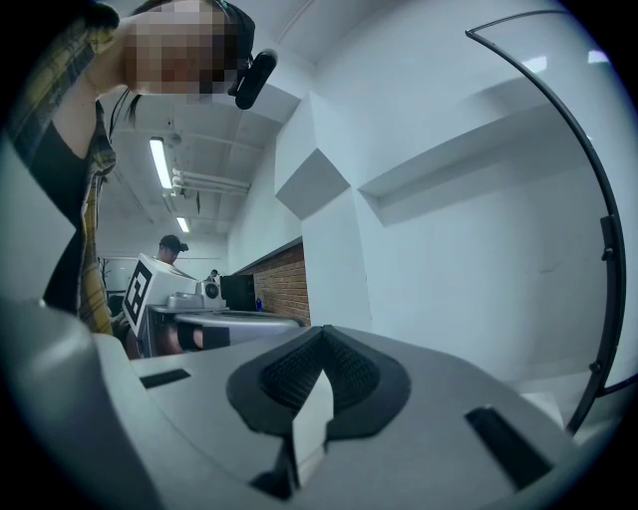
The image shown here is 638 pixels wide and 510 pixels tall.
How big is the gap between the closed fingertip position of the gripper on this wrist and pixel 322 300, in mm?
612

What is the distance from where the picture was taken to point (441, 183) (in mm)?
452

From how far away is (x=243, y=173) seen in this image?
232.2 centimetres

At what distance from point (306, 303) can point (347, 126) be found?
1.221 meters

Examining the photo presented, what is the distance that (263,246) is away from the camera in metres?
1.575

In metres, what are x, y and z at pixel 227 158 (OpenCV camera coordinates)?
(-1.476, -1.472, 1.952)

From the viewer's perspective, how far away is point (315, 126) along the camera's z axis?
525mm

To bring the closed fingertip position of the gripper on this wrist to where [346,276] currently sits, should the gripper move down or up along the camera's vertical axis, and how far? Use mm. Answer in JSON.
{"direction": "down", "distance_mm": 45}

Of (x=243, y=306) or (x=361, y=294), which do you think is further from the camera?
(x=243, y=306)

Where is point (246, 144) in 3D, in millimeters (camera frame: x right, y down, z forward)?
(-1063, -1531, 1774)

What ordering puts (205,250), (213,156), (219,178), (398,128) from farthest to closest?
(205,250) → (219,178) → (213,156) → (398,128)

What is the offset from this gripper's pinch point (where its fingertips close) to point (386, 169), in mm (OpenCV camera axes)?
(240, -345, 371)

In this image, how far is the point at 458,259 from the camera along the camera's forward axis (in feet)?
1.378

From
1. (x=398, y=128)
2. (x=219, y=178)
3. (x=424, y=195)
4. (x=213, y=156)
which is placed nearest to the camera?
(x=398, y=128)

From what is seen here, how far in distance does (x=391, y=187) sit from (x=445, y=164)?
0.771 ft

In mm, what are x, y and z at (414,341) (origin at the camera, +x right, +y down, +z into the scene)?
(390, 375, 519)

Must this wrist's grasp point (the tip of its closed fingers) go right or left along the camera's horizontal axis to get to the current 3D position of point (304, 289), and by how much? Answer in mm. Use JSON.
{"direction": "left", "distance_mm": 128}

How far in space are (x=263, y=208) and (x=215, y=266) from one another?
12.492 feet

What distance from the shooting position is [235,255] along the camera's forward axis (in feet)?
9.923

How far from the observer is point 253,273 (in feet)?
7.836

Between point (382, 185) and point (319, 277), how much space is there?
0.494 meters

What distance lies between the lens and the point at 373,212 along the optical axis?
0.632 meters

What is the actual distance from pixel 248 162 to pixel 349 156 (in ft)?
7.312

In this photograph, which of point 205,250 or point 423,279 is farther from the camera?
point 205,250

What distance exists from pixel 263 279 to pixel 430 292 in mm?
1946

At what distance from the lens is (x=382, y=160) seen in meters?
0.487

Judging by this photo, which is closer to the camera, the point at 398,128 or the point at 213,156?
the point at 398,128
